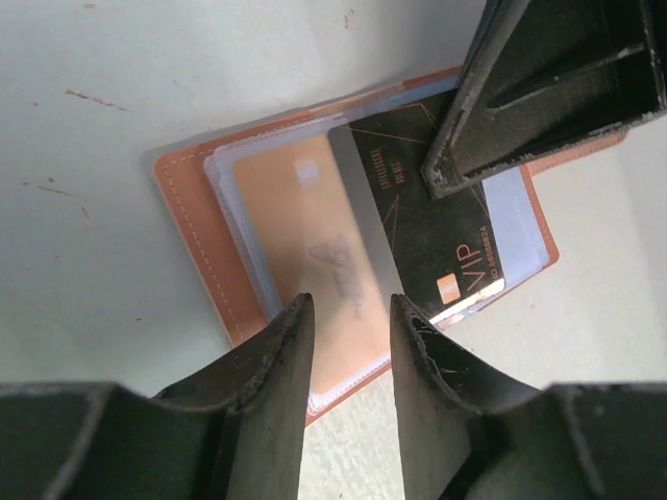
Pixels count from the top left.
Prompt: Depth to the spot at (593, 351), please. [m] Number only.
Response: 0.25

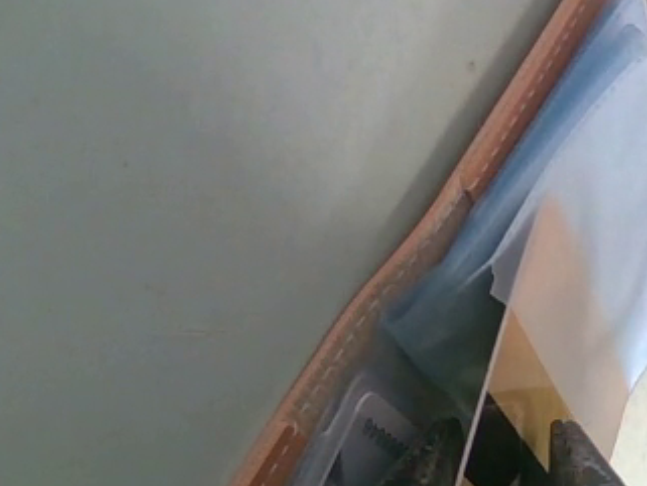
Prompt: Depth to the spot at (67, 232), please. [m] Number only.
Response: 0.09

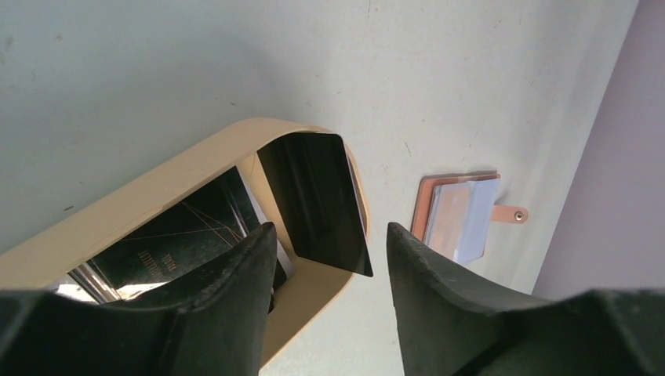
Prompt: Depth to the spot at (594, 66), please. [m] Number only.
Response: 0.54

